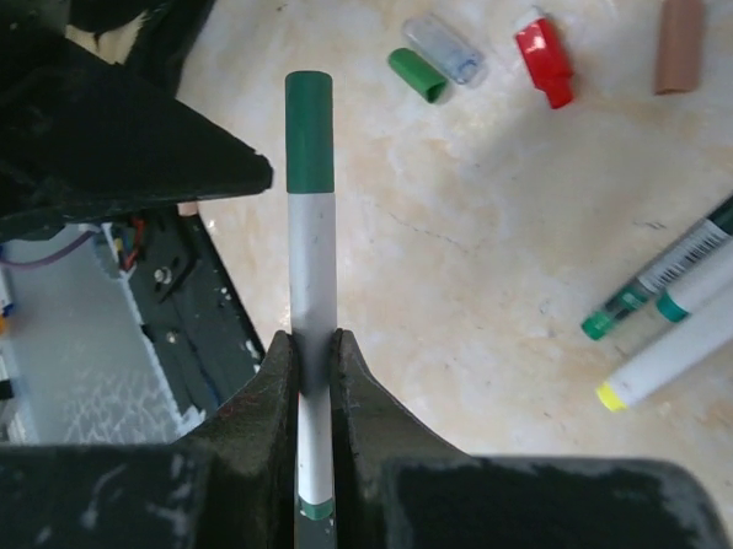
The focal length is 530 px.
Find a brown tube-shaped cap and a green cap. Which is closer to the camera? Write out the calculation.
Brown tube-shaped cap: at (680, 50), depth ≈ 17.7 cm
Green cap: at (416, 71), depth ≈ 24.7 cm
Compare the depths: 17.7 < 24.7
Closer to the camera: brown tube-shaped cap
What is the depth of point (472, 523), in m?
0.032
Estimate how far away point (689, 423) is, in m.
0.192
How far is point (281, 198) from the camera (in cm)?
33.2
